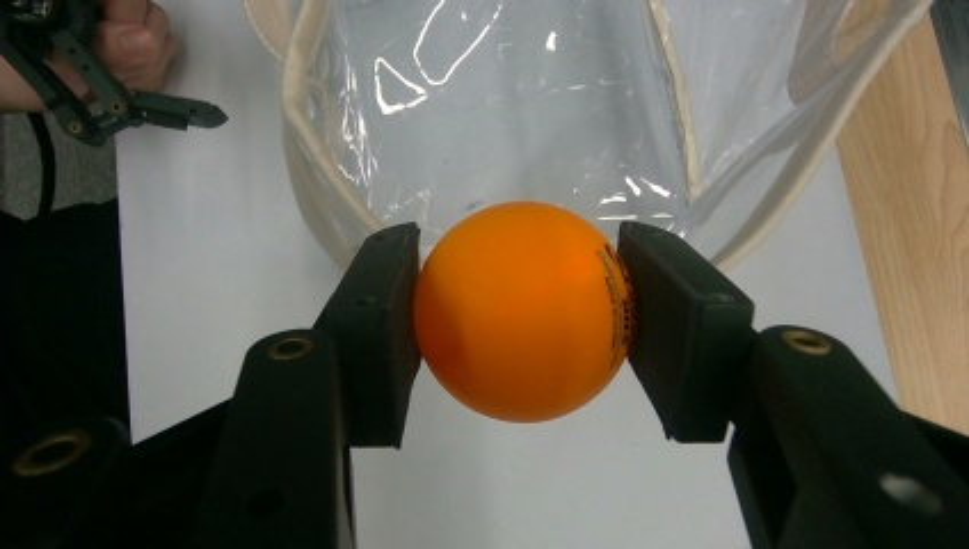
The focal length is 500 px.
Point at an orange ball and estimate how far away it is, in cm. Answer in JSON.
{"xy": [522, 298], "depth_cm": 8.6}
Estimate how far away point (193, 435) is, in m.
0.068
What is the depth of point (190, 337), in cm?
33.4
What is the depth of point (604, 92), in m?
0.341
